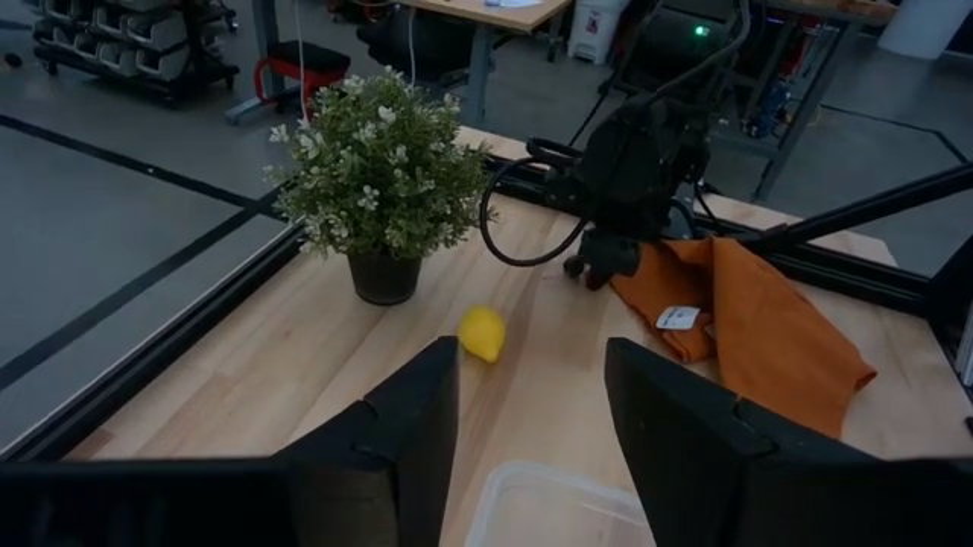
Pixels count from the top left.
Q1. pointing line of jaws within 40 mm of the potted plant
A. No
B. Yes
A1. A

Q2. Which side would I find the yellow lemon on relative to my fingers, left or right?
A. left
B. right
A2. A

Q3. How much reach is still needed along the approach axis to get level with the potted plant?
A. 297 mm
B. 606 mm
C. 146 mm
D. 72 mm
A3. A

